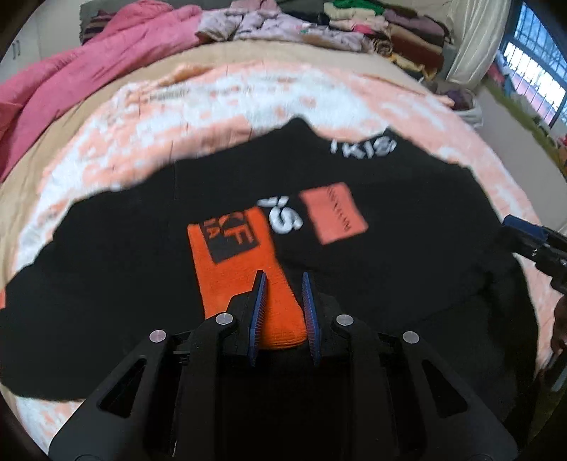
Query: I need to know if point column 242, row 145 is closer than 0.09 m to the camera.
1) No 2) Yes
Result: 1) No
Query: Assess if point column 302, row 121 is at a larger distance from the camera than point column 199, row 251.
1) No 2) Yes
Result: 2) Yes
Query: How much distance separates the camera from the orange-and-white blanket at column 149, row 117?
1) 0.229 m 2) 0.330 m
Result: 1) 0.229 m
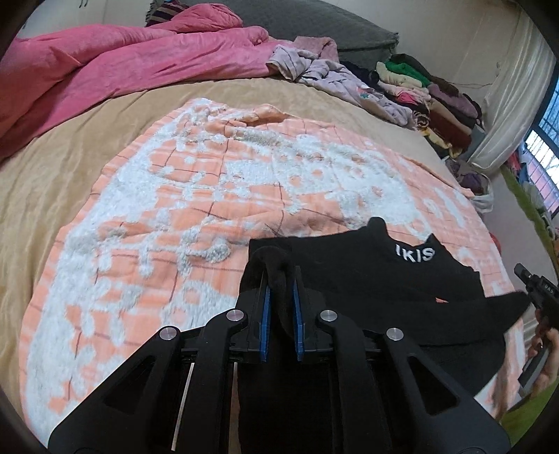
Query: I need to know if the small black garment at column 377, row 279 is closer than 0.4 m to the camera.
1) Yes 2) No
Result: 1) Yes
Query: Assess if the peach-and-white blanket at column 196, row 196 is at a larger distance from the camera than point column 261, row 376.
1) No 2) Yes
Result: 2) Yes
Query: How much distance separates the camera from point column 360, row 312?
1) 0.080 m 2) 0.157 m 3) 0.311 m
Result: 2) 0.157 m
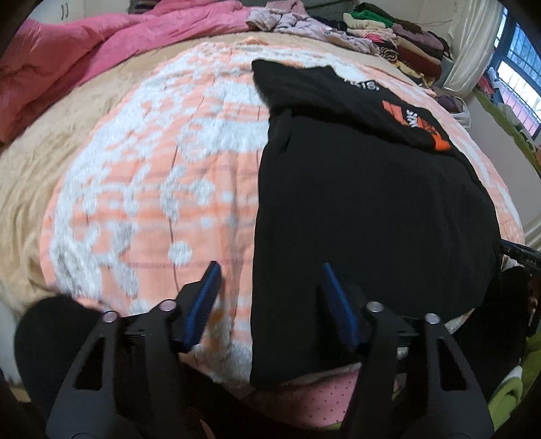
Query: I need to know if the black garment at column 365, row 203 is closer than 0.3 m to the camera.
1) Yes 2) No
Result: 1) Yes
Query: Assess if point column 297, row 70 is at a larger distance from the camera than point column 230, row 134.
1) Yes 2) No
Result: 1) Yes
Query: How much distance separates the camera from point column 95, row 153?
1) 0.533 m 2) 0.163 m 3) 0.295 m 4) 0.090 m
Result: 2) 0.163 m
